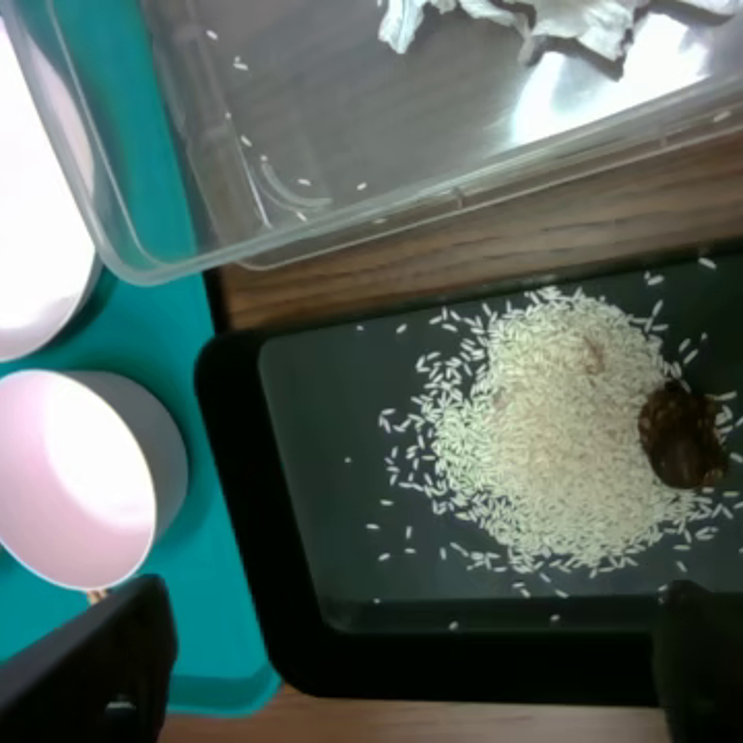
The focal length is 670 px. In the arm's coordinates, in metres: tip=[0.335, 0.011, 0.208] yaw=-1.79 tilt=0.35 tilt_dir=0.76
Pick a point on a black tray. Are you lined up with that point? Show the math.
Black tray: at (300, 382)
Where the gripper would land: (554, 339)
Gap right in the picture ≈ -0.125 m
Gap up in the picture ≈ -0.030 m
Picture right, in the arm's axes = (cos(yaw), sin(yaw)) = (cos(-1.79), sin(-1.79)) = (-0.217, -0.976)
Picture up, in the arm's axes = (-sin(yaw), cos(yaw)) = (0.976, -0.217)
Move = gap right · picture right + gap up · picture up = -0.125 · (-0.217, -0.976) + (-0.030) · (0.976, -0.217) = (-0.002, 0.129) m
Goal = tip + move = (0.335, 0.011) + (-0.002, 0.129) = (0.333, 0.140) m
Length of the move = √((-0.002)² + 0.129²) = 0.129 m
Lined up (within 0.02 m)? 0.129 ≥ 0.02, so no
